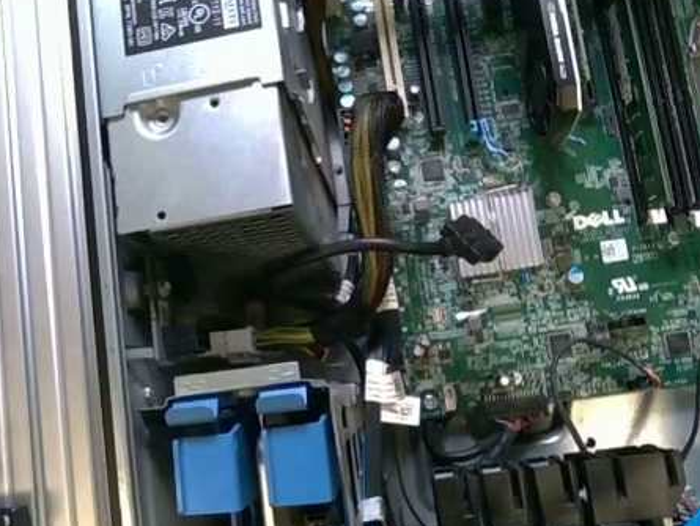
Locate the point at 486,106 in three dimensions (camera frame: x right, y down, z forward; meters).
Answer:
(0.077, -0.088, 0.362)

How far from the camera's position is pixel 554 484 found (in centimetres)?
25.1

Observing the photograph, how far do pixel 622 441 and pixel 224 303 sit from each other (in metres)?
0.227

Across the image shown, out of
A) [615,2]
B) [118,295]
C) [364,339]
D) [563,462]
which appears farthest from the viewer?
[615,2]

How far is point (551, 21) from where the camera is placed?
29.3 cm

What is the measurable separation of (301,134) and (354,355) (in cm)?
12.8

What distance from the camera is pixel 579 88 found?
0.287m

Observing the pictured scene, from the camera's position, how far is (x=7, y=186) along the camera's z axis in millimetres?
410

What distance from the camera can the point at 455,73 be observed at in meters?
0.368

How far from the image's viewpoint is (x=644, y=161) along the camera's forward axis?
0.330 m

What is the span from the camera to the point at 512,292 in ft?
1.122

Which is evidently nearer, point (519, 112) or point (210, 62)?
point (210, 62)

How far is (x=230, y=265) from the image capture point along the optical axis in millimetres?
280

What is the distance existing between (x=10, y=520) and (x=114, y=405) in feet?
0.715

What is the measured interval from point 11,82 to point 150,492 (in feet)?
1.122

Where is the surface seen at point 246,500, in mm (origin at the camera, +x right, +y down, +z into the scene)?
(-36, 82, 207)

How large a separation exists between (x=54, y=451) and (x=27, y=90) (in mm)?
244

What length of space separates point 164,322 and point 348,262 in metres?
0.147

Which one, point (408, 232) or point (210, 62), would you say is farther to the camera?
point (408, 232)

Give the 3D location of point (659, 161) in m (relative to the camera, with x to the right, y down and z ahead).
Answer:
(0.151, -0.049, 0.314)

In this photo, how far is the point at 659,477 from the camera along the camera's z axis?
24.8cm

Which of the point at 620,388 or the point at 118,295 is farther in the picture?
the point at 620,388

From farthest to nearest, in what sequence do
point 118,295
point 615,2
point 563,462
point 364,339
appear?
point 615,2
point 364,339
point 563,462
point 118,295
